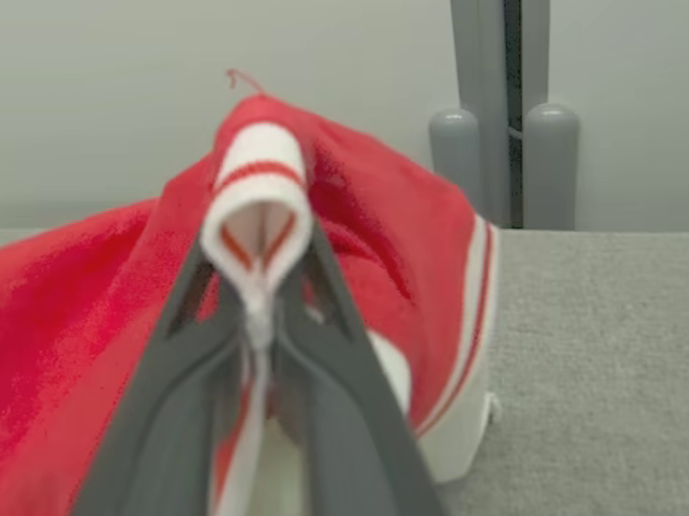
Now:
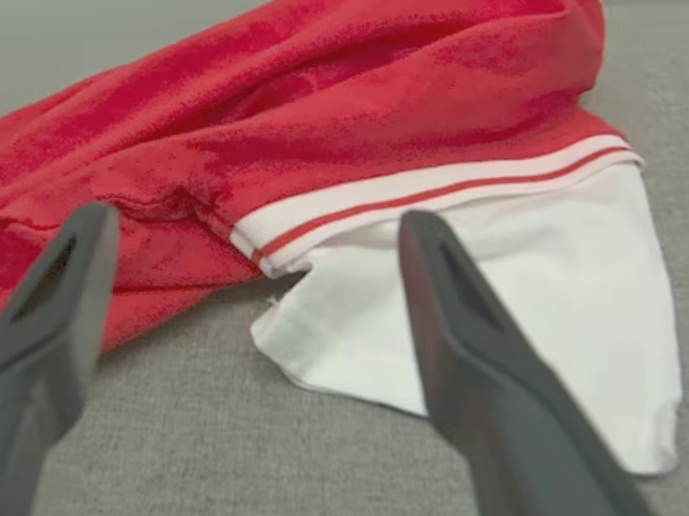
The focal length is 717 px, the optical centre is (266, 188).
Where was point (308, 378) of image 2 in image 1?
out of view
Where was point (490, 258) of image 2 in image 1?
out of view
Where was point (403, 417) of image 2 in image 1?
out of view
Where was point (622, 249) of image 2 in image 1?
out of view
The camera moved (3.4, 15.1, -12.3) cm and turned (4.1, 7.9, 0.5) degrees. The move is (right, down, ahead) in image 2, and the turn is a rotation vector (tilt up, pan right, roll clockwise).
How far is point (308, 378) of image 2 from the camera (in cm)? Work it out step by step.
Match in image 1: out of view, so can't triangulate
Depth ≈ 20.4 cm
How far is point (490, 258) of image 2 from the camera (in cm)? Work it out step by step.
Match in image 1: out of view, so can't triangulate
Depth ≈ 22.5 cm
